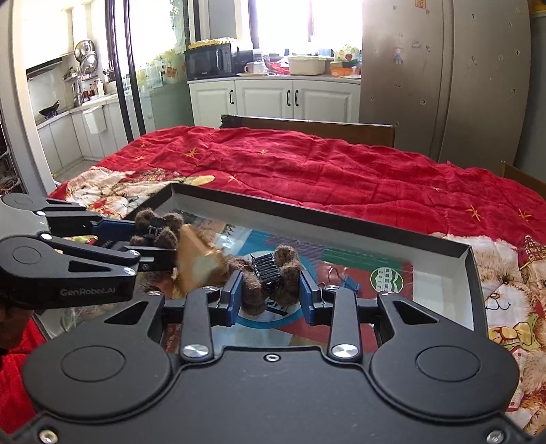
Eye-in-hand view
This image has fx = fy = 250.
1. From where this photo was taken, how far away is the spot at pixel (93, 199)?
around 13.3 inches
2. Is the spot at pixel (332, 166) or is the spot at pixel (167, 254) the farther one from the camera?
the spot at pixel (332, 166)
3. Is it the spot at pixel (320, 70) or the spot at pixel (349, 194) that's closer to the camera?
the spot at pixel (349, 194)
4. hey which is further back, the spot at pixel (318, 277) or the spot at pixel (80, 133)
the spot at pixel (80, 133)
